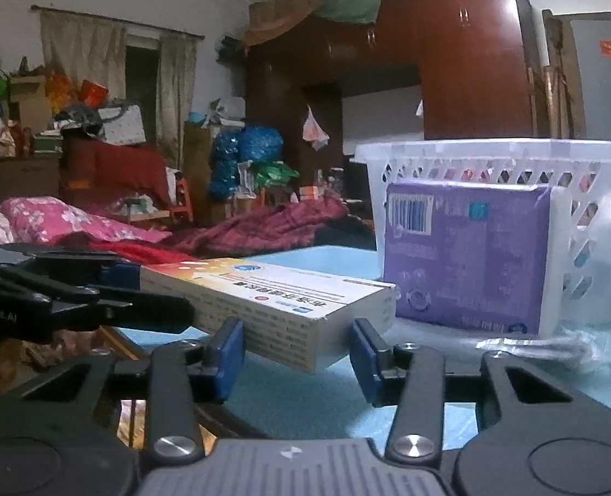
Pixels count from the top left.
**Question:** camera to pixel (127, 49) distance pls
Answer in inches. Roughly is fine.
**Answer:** Maybe 134 in.

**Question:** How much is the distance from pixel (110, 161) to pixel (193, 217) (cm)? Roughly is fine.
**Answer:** About 110 cm, straight-line.

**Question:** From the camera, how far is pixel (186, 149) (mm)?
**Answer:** I'd say 3896 mm.

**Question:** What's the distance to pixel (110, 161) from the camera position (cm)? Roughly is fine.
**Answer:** Depth: 292 cm.

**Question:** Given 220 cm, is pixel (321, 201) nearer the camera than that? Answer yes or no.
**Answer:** Yes

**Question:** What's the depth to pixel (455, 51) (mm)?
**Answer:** It's about 2396 mm away.

